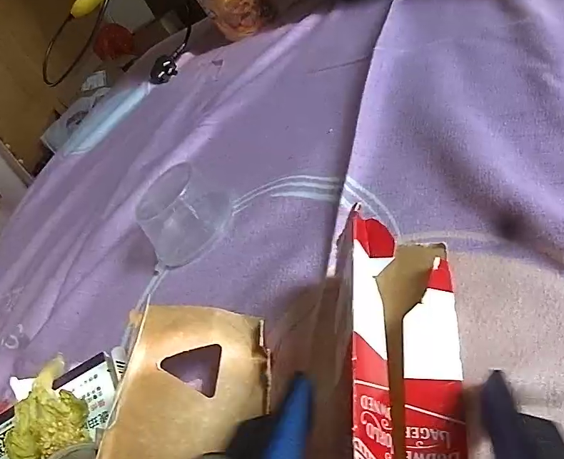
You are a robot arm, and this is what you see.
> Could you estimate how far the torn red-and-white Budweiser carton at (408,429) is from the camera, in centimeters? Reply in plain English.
The camera sees the torn red-and-white Budweiser carton at (408,429) at a depth of 10 cm.
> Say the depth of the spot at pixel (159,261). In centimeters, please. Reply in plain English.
The range from the camera to the spot at pixel (159,261) is 25 cm.
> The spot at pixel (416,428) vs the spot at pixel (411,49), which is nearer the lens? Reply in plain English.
Between the spot at pixel (411,49) and the spot at pixel (416,428), the nearer to the camera turns out to be the spot at pixel (416,428).
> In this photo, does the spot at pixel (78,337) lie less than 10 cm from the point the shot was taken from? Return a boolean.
false
